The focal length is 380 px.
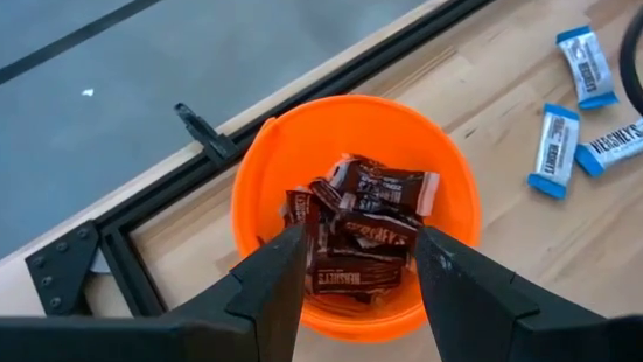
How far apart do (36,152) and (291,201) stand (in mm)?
1503

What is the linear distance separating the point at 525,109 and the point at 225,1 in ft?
5.04

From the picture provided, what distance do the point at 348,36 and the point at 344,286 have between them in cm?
137.1

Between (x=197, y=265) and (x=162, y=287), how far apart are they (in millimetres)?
34

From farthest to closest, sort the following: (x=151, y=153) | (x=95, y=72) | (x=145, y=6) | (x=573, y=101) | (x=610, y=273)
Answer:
1. (x=145, y=6)
2. (x=95, y=72)
3. (x=151, y=153)
4. (x=573, y=101)
5. (x=610, y=273)

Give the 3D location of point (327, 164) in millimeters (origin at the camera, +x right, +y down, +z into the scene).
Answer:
(5, -13, 298)

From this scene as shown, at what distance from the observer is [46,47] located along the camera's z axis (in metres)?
1.57

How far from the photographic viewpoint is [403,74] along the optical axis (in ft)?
1.29

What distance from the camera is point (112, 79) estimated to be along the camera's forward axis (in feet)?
4.88

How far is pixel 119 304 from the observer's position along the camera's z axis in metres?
0.32

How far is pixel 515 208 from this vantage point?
1.096 feet

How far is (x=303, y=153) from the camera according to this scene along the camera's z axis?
0.28 meters

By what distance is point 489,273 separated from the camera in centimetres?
7.4

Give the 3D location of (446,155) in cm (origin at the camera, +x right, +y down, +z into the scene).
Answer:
(8.0, -1.6, 24.0)

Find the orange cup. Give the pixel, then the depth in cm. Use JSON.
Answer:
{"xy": [252, 188], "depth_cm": 25.1}

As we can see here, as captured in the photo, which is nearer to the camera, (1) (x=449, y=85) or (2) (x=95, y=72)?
(1) (x=449, y=85)

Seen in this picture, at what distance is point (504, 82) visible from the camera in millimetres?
381

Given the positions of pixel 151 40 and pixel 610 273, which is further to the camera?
pixel 151 40
